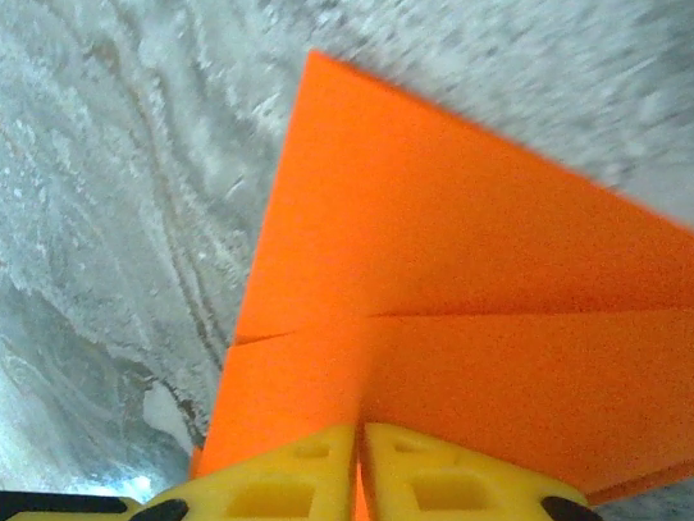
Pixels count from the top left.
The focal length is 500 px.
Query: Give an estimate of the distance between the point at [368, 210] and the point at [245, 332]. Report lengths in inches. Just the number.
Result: 1.7
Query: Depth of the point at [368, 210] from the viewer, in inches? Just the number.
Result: 3.1
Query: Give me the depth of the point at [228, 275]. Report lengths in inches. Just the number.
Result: 4.2
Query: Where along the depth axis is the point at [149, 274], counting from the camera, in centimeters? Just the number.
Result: 12.3
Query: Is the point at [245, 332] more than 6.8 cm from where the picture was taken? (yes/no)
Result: yes
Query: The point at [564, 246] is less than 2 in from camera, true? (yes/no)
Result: no
